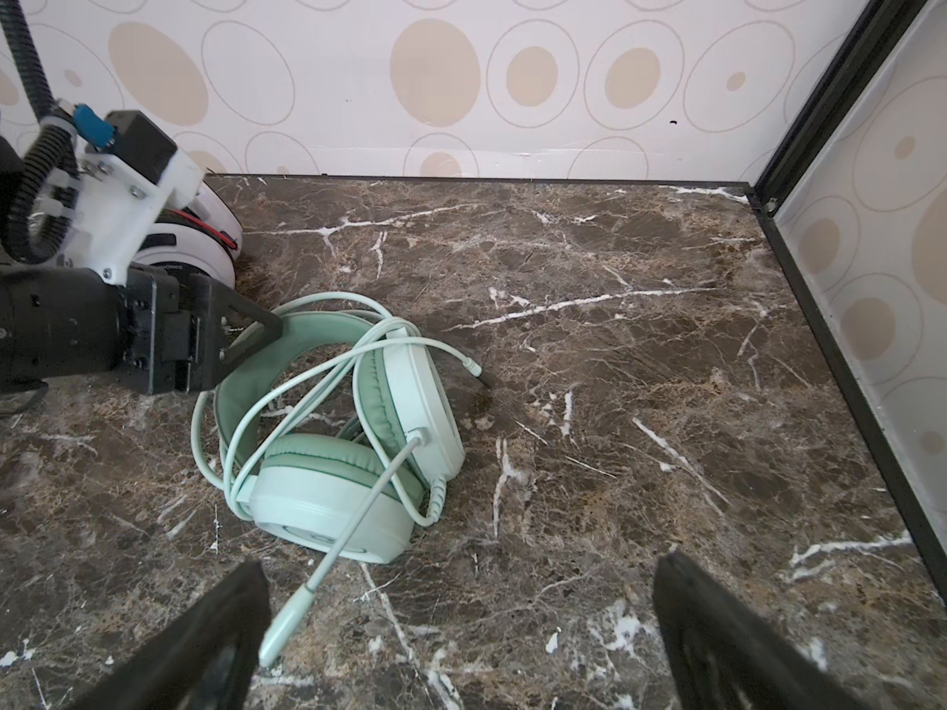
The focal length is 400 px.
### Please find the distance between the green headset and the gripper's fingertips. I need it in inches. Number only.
5.6

